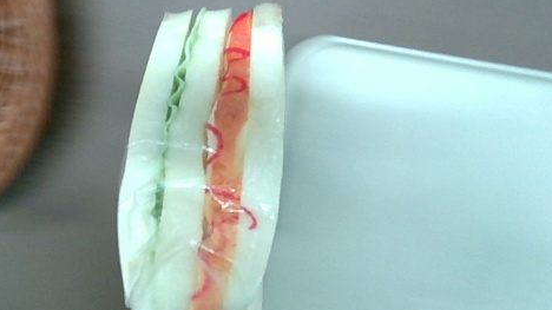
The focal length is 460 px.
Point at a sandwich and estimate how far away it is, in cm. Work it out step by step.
Pixel: (201, 217)
Edges: (120, 200), (276, 215)
Size in pixels = √((276 - 120)² + (215 - 200)²) = 157 px
Actual size ≈ 4.7 cm
Depth = focal length · actual size / size in pixels = 460 · 4.7 / 157 = 13.8 cm
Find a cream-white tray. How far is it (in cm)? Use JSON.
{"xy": [437, 217], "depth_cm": 34.1}
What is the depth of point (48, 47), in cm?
27.1
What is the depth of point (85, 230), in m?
0.373
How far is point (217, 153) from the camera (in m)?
0.142
